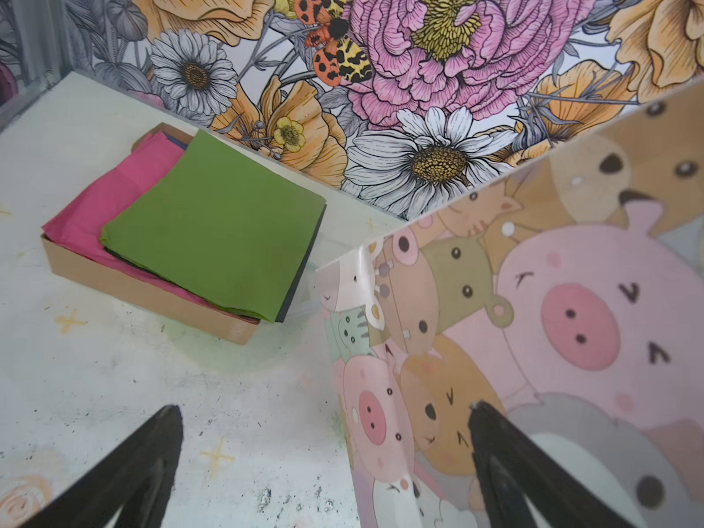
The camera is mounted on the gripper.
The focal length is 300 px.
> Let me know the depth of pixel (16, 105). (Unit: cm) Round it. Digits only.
36
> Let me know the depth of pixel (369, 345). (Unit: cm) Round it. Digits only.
20
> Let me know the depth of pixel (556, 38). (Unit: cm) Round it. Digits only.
44
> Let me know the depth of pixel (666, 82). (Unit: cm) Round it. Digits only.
50
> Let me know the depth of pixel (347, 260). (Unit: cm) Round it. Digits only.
22
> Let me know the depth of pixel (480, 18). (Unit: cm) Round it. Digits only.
41
